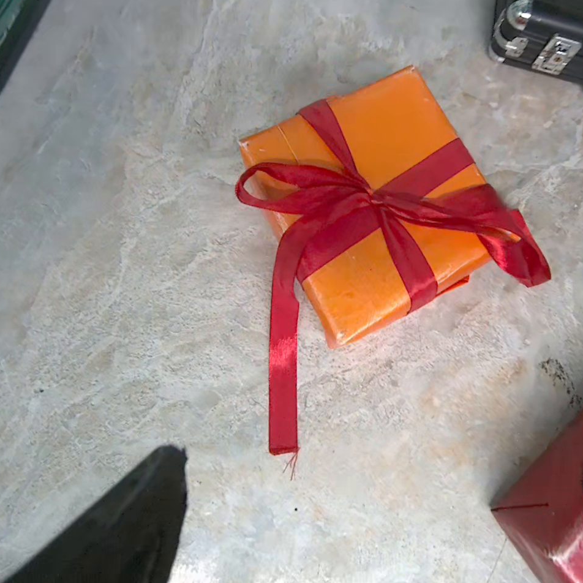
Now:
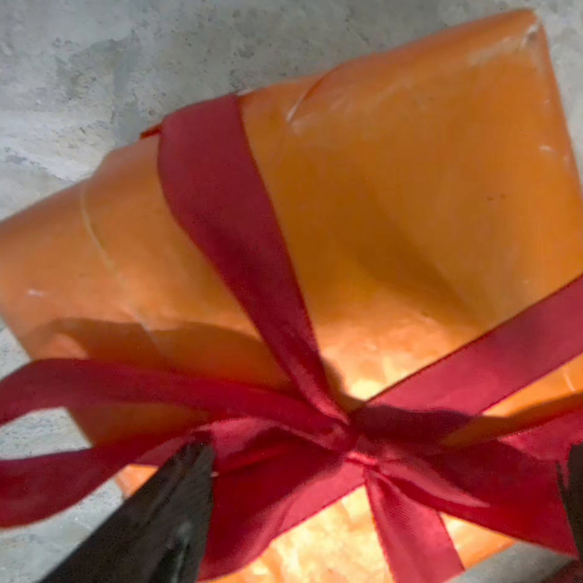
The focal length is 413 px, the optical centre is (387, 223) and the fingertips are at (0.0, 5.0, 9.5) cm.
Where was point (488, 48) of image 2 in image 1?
[400, 74]
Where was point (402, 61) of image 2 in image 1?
[375, 83]
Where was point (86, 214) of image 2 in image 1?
[279, 127]
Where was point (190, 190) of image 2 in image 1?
[313, 120]
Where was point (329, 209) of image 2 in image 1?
[358, 124]
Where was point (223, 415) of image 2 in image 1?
[324, 184]
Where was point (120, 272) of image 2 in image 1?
[290, 143]
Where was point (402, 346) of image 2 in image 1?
[388, 168]
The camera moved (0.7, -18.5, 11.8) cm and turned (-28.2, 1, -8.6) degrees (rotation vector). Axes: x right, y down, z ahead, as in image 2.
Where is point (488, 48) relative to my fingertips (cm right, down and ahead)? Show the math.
Same point in image 1: (400, 74)
Lens distortion: small, but non-square pixels can throw off triangulation
Depth: about 9.4 cm
Right of the camera: about 2.3 cm
Down from the camera: about -3.7 cm
From the fingertips = (right, down, depth) - fingertips = (2.3, -3.7, 9.4) - (0.0, 5.0, 9.5) = (2.3, -8.7, -0.1) cm
Would closing now pinch that exact spot? no
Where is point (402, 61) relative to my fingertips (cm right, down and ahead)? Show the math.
Same point in image 1: (375, 83)
Lens distortion: small, but non-square pixels can throw off triangulation
Depth: about 9.3 cm
Right of the camera: about 0.3 cm
Down from the camera: about -3.5 cm
From the fingertips = (right, down, depth) - fingertips = (0.3, -3.5, 9.3) - (0.0, 5.0, 9.5) = (0.3, -8.5, -0.2) cm
Would closing now pinch that exact spot? no
